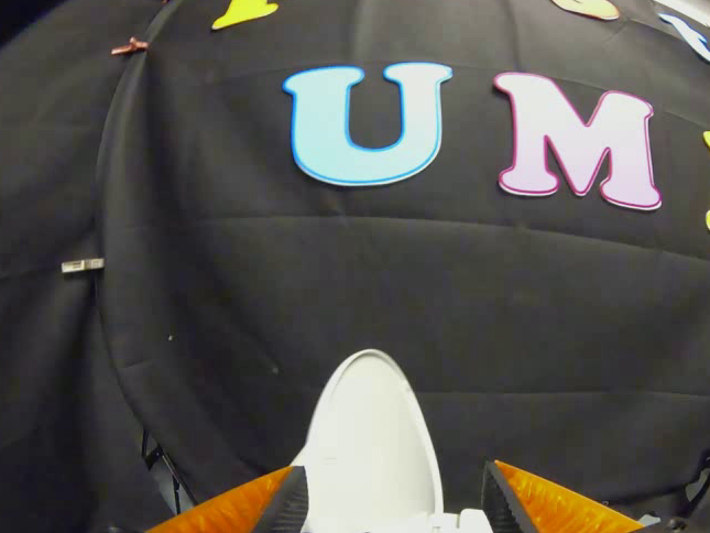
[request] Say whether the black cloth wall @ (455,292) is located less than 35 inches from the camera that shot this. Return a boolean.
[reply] True
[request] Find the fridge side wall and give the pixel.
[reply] No fridge side wall in this image.
